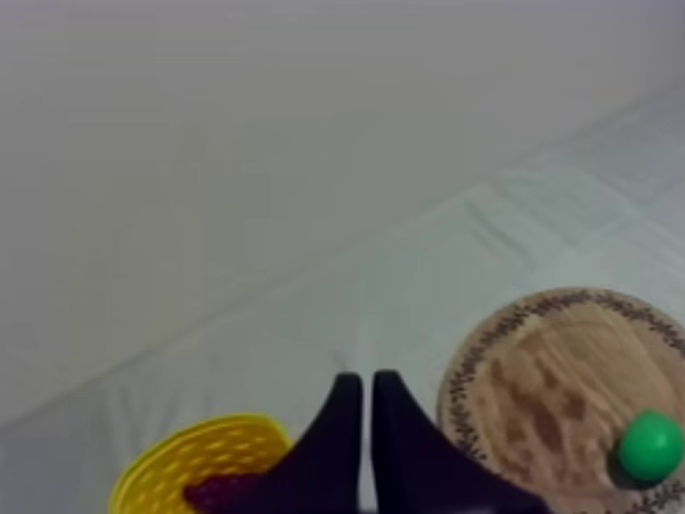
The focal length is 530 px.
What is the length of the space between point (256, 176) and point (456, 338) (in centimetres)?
31.3

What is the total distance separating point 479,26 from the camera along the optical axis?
660 mm

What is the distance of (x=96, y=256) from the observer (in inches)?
23.27

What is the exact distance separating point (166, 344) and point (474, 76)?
1.865 feet

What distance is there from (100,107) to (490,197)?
572 mm

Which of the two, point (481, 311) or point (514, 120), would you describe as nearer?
point (481, 311)

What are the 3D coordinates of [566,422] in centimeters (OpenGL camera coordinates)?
(23.7, -17.6, -50.9)

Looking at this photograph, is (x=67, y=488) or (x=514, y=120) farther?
(x=514, y=120)

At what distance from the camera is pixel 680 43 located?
0.860 m

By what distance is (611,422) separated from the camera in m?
0.493

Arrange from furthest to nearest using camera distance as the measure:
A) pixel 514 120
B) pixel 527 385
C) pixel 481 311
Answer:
1. pixel 514 120
2. pixel 481 311
3. pixel 527 385

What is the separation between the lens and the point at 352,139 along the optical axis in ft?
2.201

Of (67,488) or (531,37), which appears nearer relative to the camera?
(67,488)

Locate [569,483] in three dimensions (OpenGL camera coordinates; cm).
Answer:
(22.5, -22.5, -46.0)

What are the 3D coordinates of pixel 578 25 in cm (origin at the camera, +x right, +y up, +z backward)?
(37.7, 37.3, -73.4)

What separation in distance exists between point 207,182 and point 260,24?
0.194m

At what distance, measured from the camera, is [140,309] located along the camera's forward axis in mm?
659

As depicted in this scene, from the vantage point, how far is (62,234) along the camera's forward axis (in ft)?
1.827

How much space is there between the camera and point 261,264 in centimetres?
71.1

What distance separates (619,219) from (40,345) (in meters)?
0.826

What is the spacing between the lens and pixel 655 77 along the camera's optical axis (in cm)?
87.6

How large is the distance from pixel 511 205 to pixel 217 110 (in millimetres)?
455

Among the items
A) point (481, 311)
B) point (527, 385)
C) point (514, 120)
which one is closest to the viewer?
point (527, 385)
